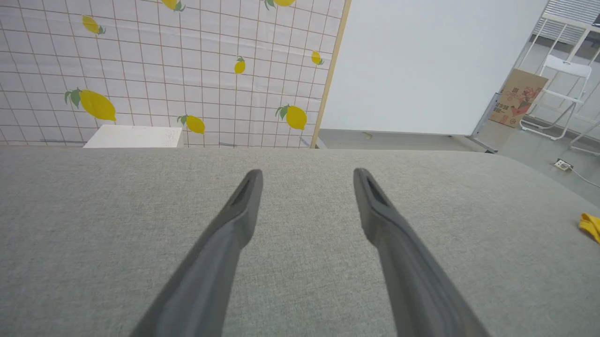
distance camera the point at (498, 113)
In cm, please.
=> 226.6
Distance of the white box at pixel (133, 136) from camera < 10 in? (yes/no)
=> no
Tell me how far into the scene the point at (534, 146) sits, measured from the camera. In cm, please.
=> 176.8
